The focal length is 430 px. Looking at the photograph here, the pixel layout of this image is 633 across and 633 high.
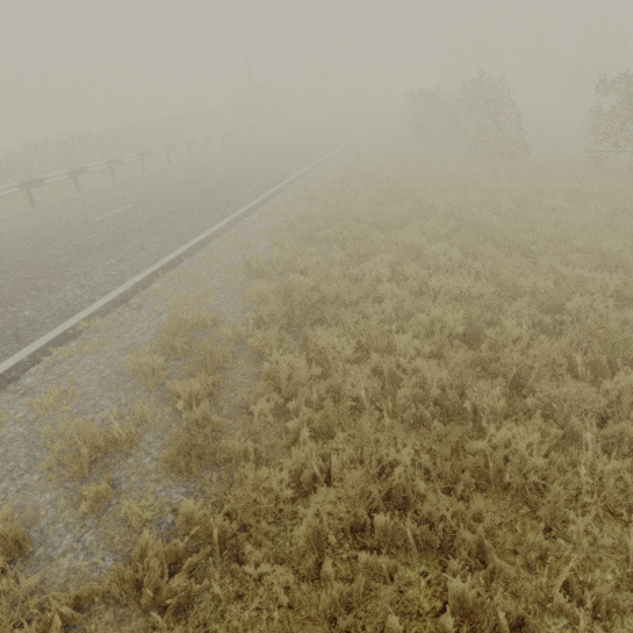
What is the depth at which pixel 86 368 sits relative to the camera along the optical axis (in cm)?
654

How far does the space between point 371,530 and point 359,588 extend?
0.63 metres

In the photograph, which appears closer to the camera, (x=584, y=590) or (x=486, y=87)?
(x=584, y=590)

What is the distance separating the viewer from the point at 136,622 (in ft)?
11.8

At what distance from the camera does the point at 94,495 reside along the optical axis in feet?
14.4

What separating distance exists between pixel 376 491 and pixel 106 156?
72.2 ft

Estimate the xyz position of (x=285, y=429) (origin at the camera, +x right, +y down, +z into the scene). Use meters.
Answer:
(-0.33, 1.29, 5.27)

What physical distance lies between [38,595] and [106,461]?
1.31 m

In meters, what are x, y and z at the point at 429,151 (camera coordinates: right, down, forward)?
(5.16, -7.52, 18.67)

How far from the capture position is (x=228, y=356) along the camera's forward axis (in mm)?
6131

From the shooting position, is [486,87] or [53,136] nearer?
[486,87]

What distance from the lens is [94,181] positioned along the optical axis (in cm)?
1958

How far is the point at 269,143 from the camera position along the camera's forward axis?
85.2 feet

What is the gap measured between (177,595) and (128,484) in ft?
4.58

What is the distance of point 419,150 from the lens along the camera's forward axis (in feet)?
64.5

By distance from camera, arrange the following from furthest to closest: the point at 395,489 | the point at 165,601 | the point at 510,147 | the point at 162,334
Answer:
the point at 510,147 → the point at 162,334 → the point at 395,489 → the point at 165,601

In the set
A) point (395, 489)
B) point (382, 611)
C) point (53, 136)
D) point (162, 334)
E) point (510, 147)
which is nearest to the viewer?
point (382, 611)

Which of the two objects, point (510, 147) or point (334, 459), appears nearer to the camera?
point (334, 459)

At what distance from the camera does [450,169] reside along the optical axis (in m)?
15.5

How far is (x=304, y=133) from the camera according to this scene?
97.2 feet

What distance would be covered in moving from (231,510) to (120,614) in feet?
3.32
